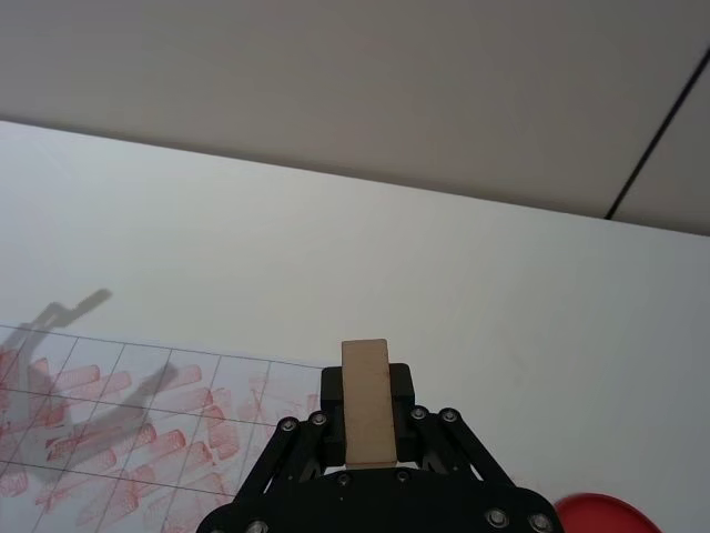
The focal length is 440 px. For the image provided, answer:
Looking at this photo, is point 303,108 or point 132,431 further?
point 303,108

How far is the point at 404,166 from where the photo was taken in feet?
1.169

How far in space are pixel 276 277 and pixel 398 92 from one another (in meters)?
0.156

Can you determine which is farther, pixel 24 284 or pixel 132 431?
pixel 24 284

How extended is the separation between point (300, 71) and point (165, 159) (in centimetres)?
14.7

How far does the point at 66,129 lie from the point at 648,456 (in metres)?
0.545

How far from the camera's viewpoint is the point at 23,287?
0.311 metres

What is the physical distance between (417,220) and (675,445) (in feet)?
0.692

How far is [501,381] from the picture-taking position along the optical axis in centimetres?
26.7

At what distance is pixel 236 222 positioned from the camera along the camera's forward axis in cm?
33.8

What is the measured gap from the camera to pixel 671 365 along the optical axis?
0.876 ft

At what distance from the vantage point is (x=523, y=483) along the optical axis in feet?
0.775

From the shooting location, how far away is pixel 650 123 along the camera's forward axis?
0.901ft

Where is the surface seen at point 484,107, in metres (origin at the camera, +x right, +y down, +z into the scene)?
(0.090, -0.109, 0.298)

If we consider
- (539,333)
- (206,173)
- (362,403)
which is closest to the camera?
(362,403)

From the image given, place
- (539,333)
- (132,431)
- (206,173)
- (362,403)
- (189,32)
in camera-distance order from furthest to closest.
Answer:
(206,173), (189,32), (539,333), (132,431), (362,403)

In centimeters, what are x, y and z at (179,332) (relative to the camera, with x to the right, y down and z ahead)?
(-11.6, 4.4, 28.9)

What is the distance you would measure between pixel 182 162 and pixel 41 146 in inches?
5.35

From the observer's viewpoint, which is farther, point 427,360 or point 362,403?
point 427,360

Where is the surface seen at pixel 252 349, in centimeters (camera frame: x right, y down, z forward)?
(-6.5, 5.3, 28.2)

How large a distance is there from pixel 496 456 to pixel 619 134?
0.220 m

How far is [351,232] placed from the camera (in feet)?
1.088

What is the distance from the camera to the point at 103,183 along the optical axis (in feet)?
1.191
